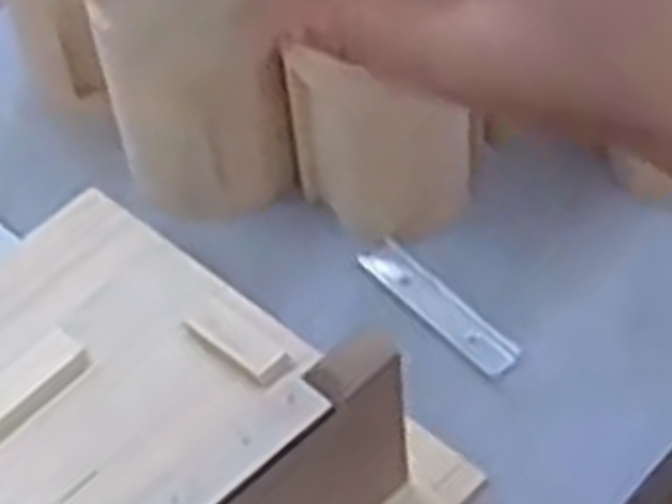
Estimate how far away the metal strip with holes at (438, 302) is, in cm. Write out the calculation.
Edge pixels: (364, 250), (509, 373)
Actual span ~ 7.7 cm
Span in pixels = sqrt((509 - 364)**2 + (373 - 250)**2) = 190 px
Focal length ~ 1410 px
Distance = focal length * actual span / span in pixels = 1410 * 7.7 / 190 = 57.1 cm
